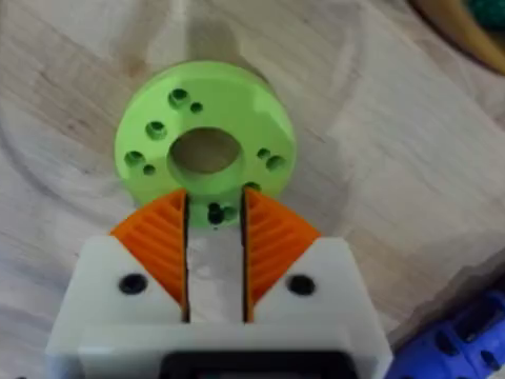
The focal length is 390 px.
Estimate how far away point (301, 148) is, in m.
0.21
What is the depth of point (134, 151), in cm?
19.2
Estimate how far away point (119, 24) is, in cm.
17.2
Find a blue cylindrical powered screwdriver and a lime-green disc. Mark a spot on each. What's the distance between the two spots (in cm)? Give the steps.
Blue cylindrical powered screwdriver: at (470, 342), depth ≈ 25.7 cm
Lime-green disc: at (206, 98), depth ≈ 17.0 cm
Offset in the image plane ≈ 22.8 cm
Depth offset = 25.7 − 17.0 = 8.7 cm
Total distance = √(offset in the image plane² + depth offset²) = √(22.8² + 8.7²) = 24.4 cm
